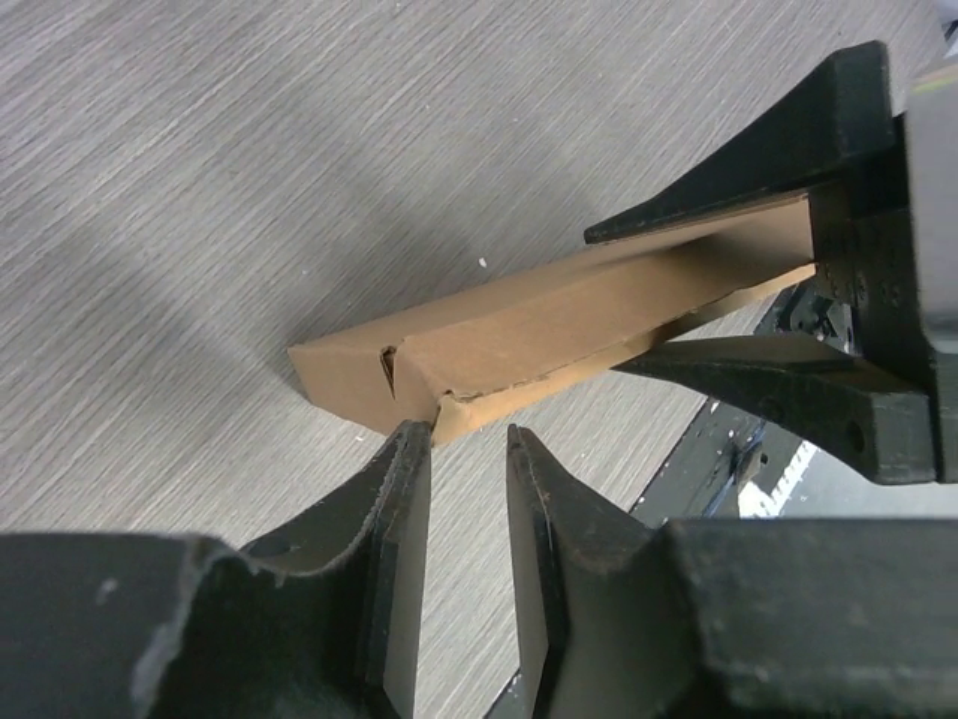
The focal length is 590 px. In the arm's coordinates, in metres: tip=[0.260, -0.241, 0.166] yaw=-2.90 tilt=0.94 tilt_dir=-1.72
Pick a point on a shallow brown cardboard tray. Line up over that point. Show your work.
Shallow brown cardboard tray: at (460, 360)
Spot straight below the gripper: (467, 434)
Error right in the image ≈ 0.000 m
Error up in the image ≈ 0.018 m
Image right, in the arm's axes = (cos(yaw), sin(yaw)) = (cos(-2.90), sin(-2.90)) = (-0.971, -0.239)
Image up, in the arm's axes = (-sin(yaw), cos(yaw)) = (0.239, -0.971)
Move = error right * image right + error up * image up = 0.000 * (-0.971, -0.239) + 0.018 * (0.239, -0.971) = (0.004, -0.017) m
Target = tip + move = (0.260, -0.241) + (0.004, -0.017) = (0.264, -0.258) m
Distance to move = sqrt(0.004^2 + (-0.017)^2) = 0.017 m
Already lined up (within 0.02 m)? 0.017 < 0.02, so yes
